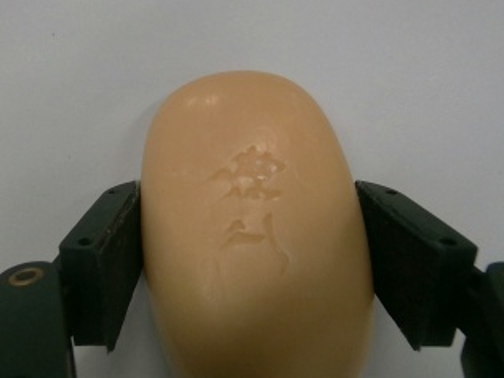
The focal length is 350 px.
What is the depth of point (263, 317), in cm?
7.0
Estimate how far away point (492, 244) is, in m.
0.107
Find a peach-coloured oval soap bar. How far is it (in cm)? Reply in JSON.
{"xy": [260, 271], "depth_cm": 7.2}
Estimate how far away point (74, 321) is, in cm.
6.8
